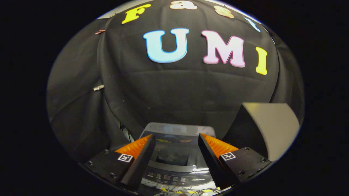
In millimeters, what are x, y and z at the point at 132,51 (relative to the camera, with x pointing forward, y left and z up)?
(519, 339, 438)

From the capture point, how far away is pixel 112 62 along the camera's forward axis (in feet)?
1.822

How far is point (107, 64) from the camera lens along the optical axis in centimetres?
54.1

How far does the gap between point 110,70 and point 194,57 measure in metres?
0.708

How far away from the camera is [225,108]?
73.3 centimetres

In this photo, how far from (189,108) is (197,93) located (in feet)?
0.570

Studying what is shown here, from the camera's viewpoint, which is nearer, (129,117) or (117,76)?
(117,76)

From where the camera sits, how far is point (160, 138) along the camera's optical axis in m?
0.432

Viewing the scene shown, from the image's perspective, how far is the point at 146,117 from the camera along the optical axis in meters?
0.868

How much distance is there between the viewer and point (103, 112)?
0.695m

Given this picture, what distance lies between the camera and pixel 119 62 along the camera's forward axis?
0.565 m

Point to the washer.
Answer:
(176,160)

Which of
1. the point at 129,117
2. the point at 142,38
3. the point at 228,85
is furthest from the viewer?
the point at 129,117

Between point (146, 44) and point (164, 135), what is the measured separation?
69.4 cm

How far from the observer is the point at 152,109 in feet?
2.626

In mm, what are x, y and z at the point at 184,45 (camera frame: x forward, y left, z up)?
(493, -55, 438)

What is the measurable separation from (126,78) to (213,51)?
714mm

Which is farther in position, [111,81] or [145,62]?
[111,81]
